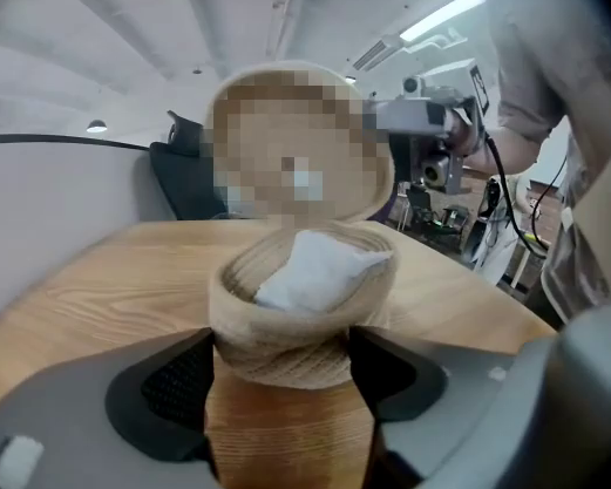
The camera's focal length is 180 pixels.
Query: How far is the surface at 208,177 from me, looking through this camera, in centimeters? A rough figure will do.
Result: 80 cm.
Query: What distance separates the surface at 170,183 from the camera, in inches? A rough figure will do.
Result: 20 in.
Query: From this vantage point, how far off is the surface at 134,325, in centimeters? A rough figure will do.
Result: 12 cm.
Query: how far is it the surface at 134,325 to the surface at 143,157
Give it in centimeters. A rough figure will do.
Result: 65 cm.
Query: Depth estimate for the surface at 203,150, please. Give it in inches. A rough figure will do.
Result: 29 in.
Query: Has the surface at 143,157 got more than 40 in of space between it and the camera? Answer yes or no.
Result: No.
